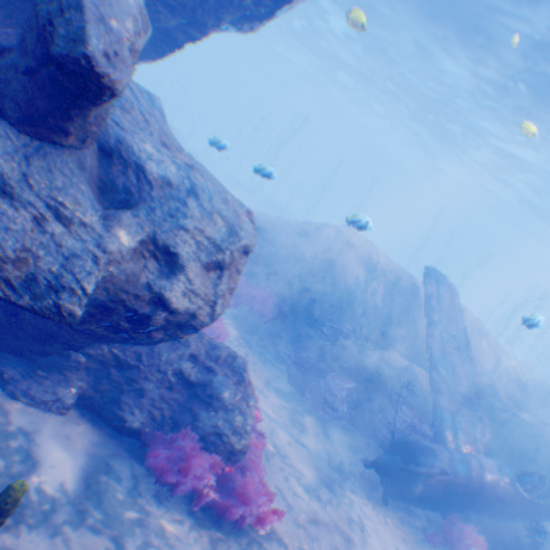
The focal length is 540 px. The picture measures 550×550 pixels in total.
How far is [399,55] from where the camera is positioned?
107ft

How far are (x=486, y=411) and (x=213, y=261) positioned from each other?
11450mm

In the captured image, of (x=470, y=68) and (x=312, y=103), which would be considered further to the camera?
(x=312, y=103)

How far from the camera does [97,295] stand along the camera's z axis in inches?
230

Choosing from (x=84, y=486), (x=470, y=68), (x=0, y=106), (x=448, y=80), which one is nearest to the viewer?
(x=0, y=106)

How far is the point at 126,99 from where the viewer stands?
25.2 feet

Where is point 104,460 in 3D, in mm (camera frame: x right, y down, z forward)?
(-1997, 2275, 6784)

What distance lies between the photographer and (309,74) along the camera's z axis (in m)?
59.2

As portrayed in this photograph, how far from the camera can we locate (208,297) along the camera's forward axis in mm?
6610

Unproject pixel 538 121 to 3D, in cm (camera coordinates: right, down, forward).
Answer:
(1335, -765, 2660)

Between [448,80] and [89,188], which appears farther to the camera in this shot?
[448,80]

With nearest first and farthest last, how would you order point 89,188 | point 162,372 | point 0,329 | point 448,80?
point 89,188 → point 0,329 → point 162,372 → point 448,80

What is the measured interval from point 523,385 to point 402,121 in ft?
116

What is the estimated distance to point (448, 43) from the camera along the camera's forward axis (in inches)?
1011

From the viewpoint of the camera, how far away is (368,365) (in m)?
14.6

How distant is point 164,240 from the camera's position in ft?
20.7

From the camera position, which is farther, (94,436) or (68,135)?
(94,436)

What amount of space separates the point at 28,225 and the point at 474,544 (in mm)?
10296

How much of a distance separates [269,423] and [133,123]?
21.6ft

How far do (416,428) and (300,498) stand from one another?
481cm

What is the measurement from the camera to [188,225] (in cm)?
647

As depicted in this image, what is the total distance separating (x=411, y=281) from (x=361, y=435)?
6.93 metres

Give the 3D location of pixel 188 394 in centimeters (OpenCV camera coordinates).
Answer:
(-116, 171, 778)
